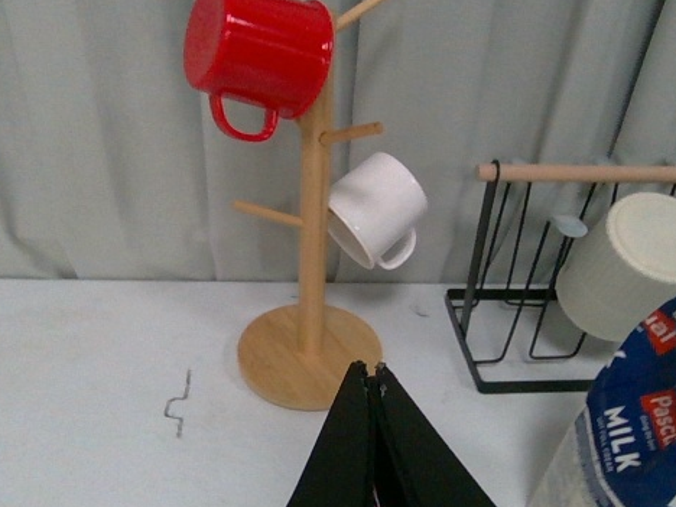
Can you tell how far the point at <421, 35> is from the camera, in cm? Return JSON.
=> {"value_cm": 43.4}
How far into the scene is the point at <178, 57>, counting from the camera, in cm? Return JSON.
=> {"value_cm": 44.4}
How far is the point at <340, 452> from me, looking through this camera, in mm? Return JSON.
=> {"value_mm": 76}
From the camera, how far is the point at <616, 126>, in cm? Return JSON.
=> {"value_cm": 52.7}
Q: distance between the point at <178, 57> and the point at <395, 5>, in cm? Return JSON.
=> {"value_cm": 17.1}
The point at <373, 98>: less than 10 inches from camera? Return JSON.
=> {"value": false}
